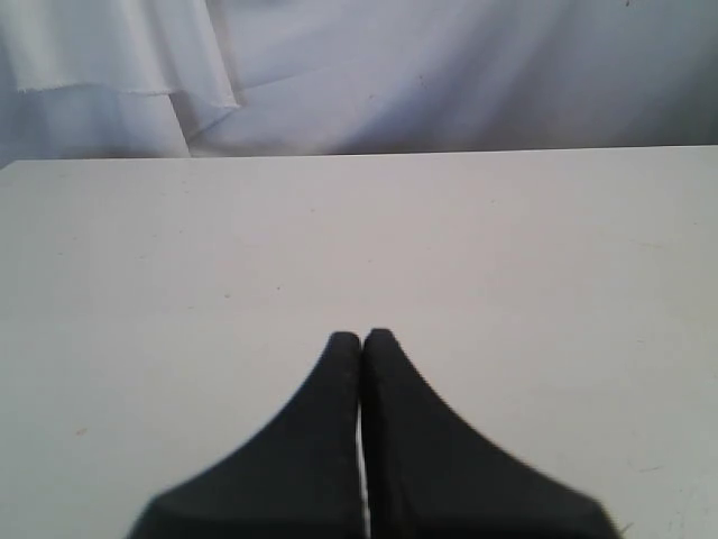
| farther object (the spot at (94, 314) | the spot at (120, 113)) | The spot at (120, 113). |
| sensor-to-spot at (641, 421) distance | 0.327 m. |
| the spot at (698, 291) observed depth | 0.426 m. |
